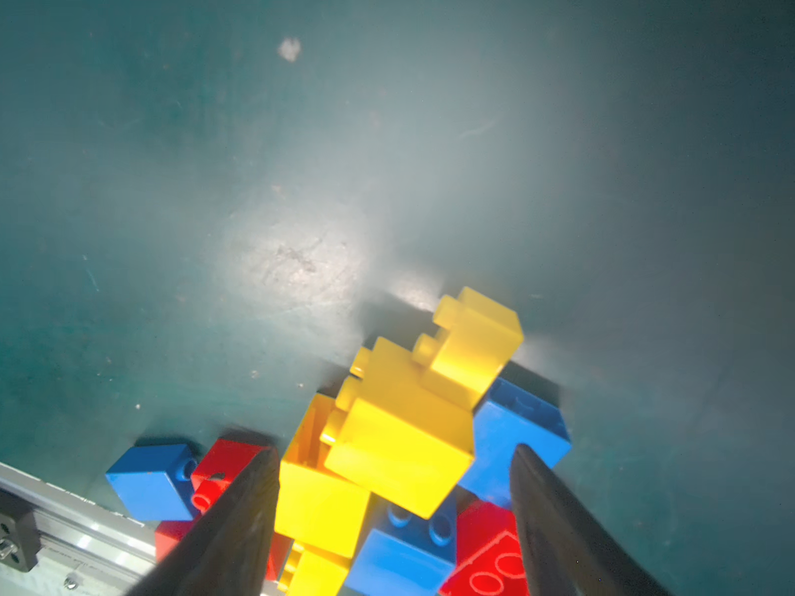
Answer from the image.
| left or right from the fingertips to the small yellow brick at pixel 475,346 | right |
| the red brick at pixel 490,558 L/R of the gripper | right |
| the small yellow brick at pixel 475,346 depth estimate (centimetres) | 10.4 |
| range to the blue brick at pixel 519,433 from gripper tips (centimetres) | 5.0 |
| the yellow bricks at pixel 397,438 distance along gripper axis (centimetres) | 1.0 |
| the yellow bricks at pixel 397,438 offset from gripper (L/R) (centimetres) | right 0.5 |
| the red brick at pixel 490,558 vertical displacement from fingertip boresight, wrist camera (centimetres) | down 6.2 |
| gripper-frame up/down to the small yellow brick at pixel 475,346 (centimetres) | up 2.3 |
